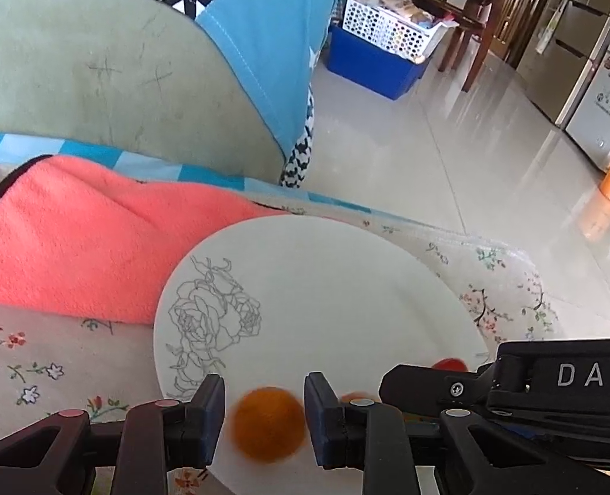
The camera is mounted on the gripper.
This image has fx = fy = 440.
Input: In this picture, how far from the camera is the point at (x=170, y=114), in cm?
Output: About 34.7 centimeters.
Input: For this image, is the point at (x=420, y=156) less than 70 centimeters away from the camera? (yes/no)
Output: No.
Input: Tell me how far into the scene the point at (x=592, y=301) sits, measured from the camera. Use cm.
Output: About 109.6 centimeters.
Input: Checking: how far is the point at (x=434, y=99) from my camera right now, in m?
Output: About 1.924 meters.
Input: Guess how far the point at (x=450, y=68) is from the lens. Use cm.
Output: About 252.2 centimeters.
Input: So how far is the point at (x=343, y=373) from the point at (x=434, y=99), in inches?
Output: About 76.6 inches.
